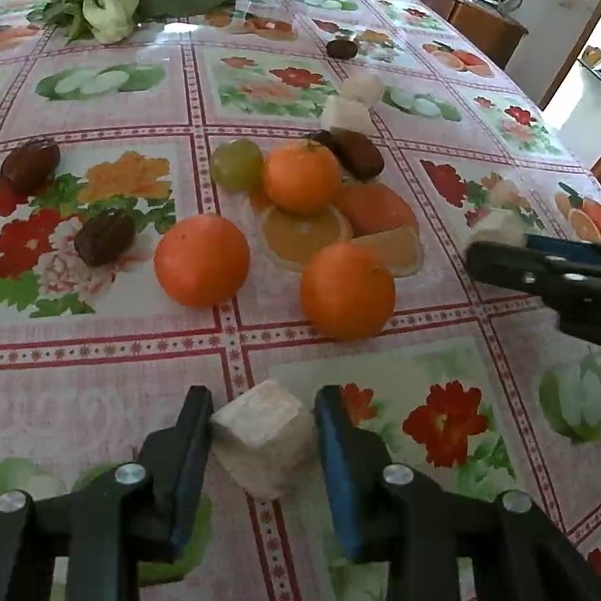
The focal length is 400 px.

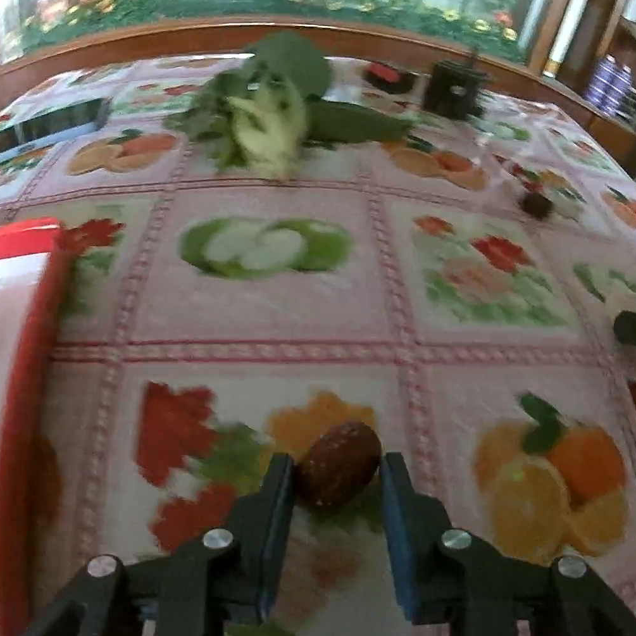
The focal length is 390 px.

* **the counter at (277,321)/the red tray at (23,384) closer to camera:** The red tray
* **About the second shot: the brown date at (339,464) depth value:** 113 millimetres
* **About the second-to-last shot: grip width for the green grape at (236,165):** 24 millimetres
